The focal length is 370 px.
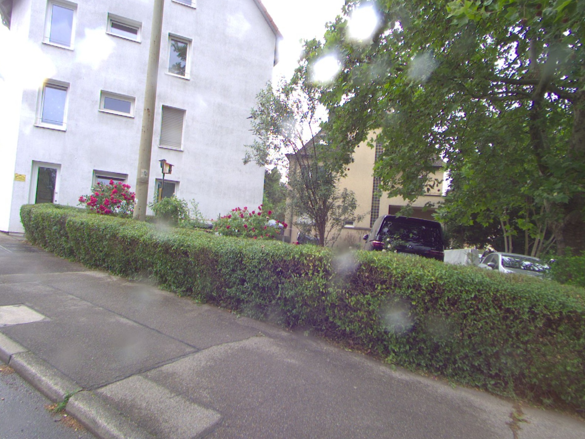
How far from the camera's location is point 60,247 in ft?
27.6

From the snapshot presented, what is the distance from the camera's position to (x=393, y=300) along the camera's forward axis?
12.8 feet

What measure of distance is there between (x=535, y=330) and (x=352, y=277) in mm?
1736

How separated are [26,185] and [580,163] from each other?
1496cm

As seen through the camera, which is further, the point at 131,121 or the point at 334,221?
the point at 131,121

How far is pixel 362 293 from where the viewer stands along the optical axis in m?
4.08

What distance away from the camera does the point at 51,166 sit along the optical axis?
40.6ft

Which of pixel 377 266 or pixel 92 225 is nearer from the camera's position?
pixel 377 266

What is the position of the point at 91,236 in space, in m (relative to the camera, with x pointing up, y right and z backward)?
(-0.33, -4.12, -7.32)

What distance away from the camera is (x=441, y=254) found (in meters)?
9.43

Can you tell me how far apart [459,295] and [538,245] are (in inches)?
766

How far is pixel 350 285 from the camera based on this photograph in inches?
173

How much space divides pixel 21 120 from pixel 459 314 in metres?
14.0

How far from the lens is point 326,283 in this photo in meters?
4.36

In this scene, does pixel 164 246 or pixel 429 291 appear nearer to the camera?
pixel 429 291

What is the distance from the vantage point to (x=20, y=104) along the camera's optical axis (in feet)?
39.1

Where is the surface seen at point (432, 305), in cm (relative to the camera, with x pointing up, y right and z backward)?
(-83, 140, -373)

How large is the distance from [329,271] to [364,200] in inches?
903

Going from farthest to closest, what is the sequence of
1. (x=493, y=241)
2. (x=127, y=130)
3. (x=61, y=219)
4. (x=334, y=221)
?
(x=493, y=241) → (x=127, y=130) → (x=61, y=219) → (x=334, y=221)

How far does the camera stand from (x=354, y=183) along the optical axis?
26.8m

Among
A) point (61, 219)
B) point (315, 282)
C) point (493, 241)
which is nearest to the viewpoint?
point (315, 282)

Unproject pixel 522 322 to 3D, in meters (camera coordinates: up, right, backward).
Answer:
(-0.87, 2.02, -3.32)

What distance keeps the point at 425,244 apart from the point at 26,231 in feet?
36.4
